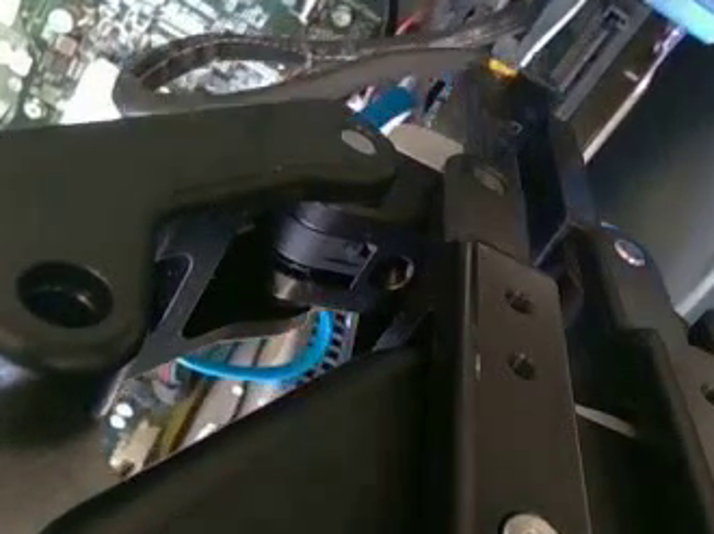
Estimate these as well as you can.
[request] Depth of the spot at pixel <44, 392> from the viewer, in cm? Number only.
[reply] 7.1
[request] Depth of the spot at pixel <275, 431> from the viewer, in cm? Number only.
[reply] 7.7
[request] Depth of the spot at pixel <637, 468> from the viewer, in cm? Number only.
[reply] 8.9
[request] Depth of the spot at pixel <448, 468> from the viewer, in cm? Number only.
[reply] 7.2
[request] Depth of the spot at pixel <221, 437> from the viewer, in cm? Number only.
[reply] 7.6
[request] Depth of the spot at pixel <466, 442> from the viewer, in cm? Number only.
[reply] 7.4
